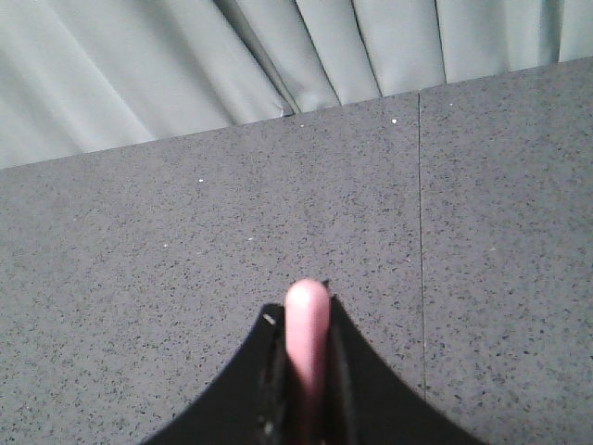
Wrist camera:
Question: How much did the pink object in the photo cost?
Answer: I can't tell the price of the pink object from the photo.

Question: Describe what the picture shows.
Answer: A pink rod with a rounded tip appears between dark gripper fingers, above a speckled grey surface with white draped fabric behind it.

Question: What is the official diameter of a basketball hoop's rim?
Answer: A basketball hoop's rim is 18 inches (about 46 cm) across.

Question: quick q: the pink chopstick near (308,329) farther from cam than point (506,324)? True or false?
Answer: false

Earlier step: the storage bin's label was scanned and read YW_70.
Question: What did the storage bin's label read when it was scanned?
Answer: YW_70

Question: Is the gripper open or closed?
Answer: Closed, or nearly so

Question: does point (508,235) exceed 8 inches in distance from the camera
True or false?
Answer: true

